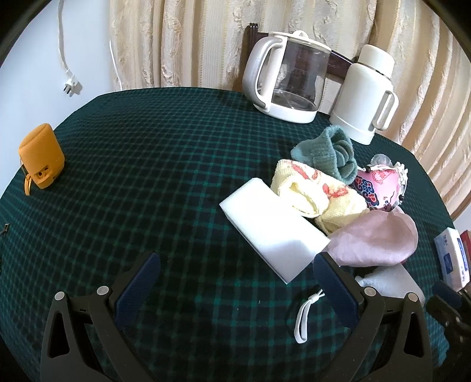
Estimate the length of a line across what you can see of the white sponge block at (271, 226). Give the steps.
True size ≈ 4.4 cm
Endpoints: (251, 246), (293, 207)
Size in pixels = √((293 - 251)² + (246 - 207)²) = 57 px
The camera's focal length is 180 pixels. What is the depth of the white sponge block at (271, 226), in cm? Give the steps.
Distance from the camera = focal length × true size / size in pixels = 180 × 4.4 / 57 = 13.9 cm
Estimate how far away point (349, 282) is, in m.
0.070
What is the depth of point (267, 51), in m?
0.217
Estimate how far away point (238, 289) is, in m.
0.131
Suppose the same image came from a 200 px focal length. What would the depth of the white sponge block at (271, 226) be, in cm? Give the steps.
Distance from the camera = focal length × true size / size in pixels = 200 × 4.4 / 57 = 15.4 cm
